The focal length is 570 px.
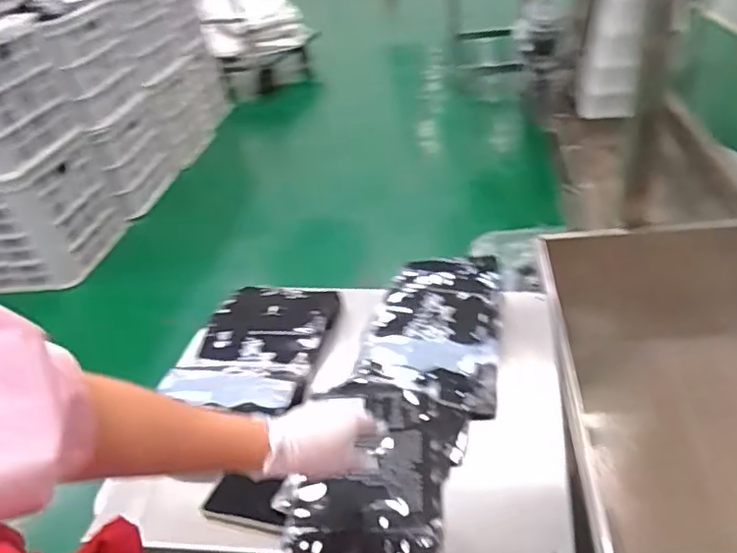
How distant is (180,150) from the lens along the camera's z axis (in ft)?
7.714

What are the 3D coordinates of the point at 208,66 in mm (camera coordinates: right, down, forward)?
(-642, -853, 2570)

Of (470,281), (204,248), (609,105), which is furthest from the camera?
(204,248)

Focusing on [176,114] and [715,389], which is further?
[176,114]

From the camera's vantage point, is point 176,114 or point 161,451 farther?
point 176,114

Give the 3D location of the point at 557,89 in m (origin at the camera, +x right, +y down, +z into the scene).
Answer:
(0.739, -0.714, 2.213)

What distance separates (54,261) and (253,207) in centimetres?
96.6

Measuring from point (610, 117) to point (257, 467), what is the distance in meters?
1.819

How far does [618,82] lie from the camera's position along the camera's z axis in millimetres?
1751

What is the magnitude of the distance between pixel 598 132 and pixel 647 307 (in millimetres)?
790

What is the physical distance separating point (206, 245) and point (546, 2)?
1.469 metres

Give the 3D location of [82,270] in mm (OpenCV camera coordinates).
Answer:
(-822, -6, 1796)

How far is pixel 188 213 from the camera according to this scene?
2357 mm

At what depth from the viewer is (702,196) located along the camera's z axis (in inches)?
67.44

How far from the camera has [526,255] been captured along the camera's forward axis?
5.176 ft

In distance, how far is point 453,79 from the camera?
2.749 metres

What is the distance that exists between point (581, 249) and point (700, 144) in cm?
61.5

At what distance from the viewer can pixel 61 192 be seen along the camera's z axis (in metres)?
1.728

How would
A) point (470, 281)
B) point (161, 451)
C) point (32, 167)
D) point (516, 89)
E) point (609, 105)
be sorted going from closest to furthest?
point (161, 451)
point (470, 281)
point (32, 167)
point (609, 105)
point (516, 89)

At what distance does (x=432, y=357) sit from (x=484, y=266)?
0.220m

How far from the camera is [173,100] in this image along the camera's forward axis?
2.303m

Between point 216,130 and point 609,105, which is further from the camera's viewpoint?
point 216,130

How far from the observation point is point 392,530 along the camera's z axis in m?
0.622
